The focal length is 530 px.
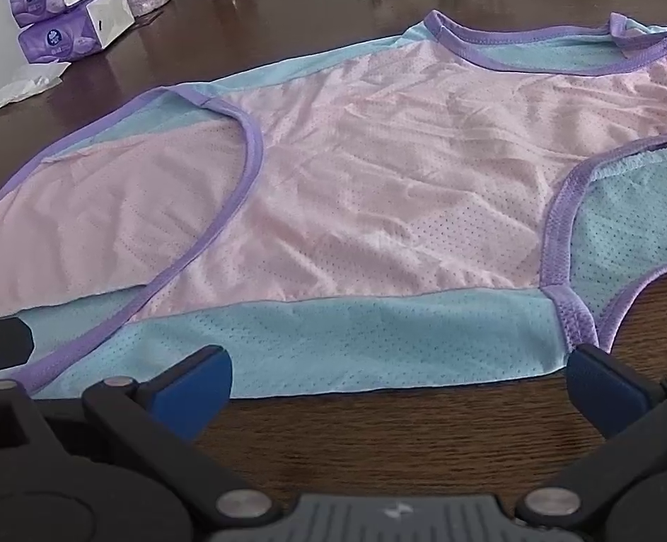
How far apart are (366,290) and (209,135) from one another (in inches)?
7.43

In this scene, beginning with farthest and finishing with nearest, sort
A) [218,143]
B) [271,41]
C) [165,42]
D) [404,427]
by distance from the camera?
[165,42]
[271,41]
[218,143]
[404,427]

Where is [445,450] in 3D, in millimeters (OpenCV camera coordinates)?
(35, 58, 160)

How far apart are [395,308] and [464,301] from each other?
0.083 feet

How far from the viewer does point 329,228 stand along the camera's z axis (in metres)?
0.24

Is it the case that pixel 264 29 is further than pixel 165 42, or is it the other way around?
pixel 165 42

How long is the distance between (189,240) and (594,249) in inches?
7.60

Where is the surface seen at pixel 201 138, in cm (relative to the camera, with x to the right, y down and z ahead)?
(-9.0, -8.7, 33.9)

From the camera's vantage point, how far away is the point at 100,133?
0.40m

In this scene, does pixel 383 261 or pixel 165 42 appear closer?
pixel 383 261

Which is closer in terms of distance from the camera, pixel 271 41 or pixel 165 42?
pixel 271 41

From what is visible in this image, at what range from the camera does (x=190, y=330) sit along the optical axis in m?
0.22

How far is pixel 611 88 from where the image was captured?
266mm

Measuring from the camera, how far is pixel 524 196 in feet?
0.73

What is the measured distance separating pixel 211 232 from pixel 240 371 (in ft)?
0.29

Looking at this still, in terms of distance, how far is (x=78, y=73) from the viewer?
569 millimetres

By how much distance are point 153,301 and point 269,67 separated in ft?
0.77

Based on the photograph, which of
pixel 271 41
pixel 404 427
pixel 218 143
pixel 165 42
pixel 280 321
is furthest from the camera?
pixel 165 42

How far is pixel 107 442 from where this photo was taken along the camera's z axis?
0.258ft

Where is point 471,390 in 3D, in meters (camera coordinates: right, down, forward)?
(0.046, 0.041, 0.173)

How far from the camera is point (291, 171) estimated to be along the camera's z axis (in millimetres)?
286

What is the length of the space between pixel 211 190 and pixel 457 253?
0.15 metres

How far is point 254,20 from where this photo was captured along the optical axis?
51.5 cm
